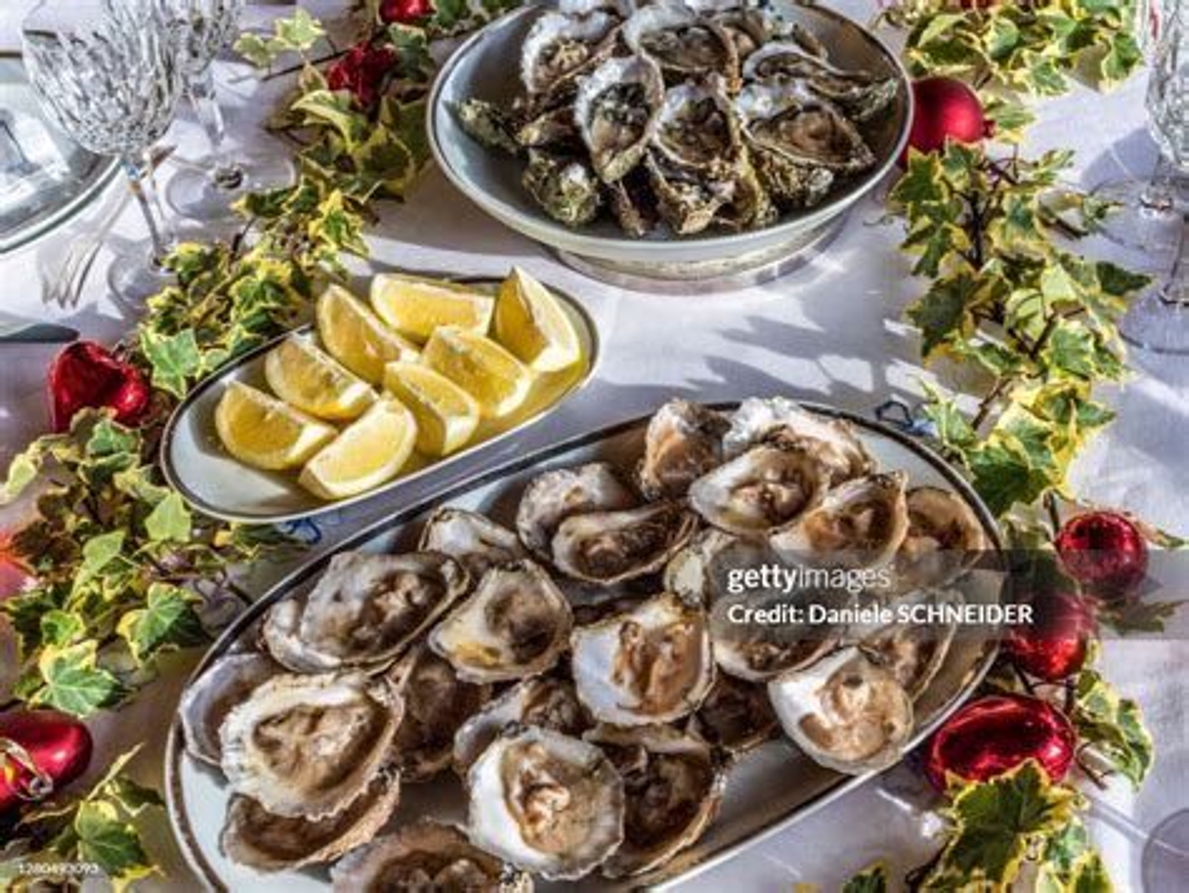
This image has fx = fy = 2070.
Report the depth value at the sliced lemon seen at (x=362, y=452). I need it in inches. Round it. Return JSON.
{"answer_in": 39}
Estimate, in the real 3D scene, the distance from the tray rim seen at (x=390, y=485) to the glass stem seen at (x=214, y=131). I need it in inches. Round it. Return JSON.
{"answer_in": 13}
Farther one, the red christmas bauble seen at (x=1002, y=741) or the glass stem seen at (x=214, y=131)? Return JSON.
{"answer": "glass stem"}
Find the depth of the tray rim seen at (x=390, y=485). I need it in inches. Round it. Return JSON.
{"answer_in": 39}
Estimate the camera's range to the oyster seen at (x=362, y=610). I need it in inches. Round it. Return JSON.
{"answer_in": 36}
